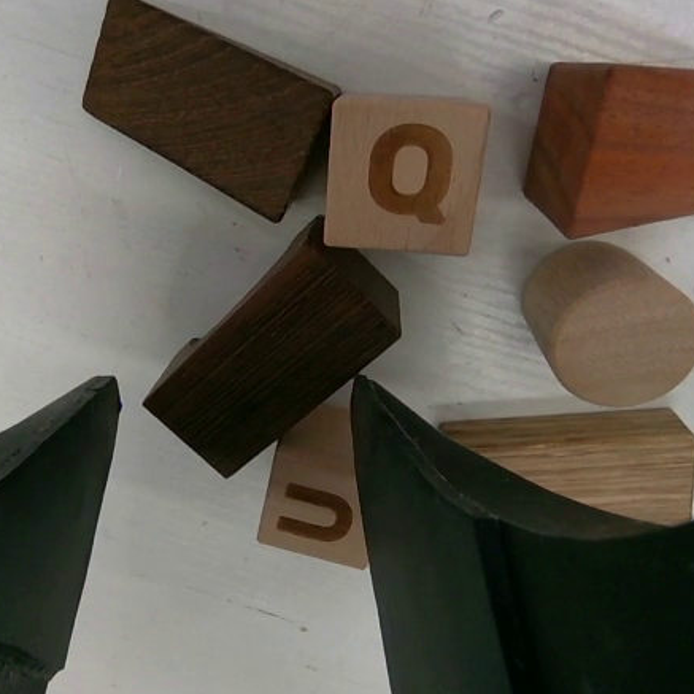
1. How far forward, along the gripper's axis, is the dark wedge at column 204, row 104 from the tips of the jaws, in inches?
1.7in
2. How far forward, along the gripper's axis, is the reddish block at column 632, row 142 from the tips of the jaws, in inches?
0.6in
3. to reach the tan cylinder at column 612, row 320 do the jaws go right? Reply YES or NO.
YES
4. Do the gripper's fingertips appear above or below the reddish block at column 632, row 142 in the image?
below
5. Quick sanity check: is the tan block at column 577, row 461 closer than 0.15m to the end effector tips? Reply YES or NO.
YES
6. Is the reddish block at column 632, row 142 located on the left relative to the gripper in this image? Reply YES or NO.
NO
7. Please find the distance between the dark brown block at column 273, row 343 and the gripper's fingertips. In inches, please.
0.7in
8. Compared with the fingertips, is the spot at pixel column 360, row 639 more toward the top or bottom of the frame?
bottom
